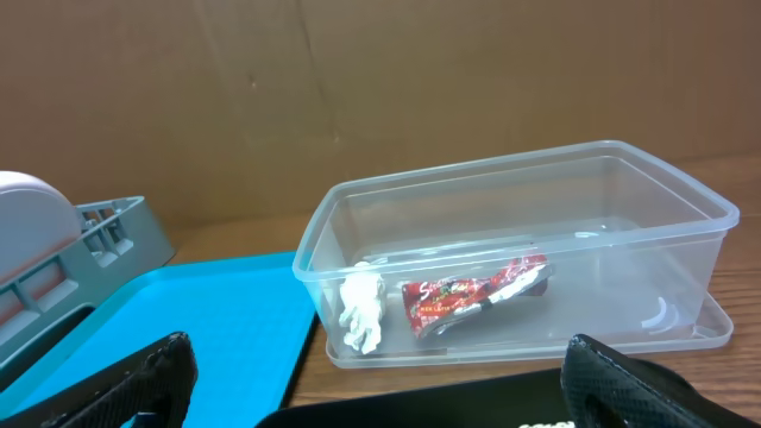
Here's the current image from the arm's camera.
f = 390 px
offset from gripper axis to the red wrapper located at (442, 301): right by 4.9 cm, down by 11.3 cm
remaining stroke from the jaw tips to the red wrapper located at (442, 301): 16.9 cm
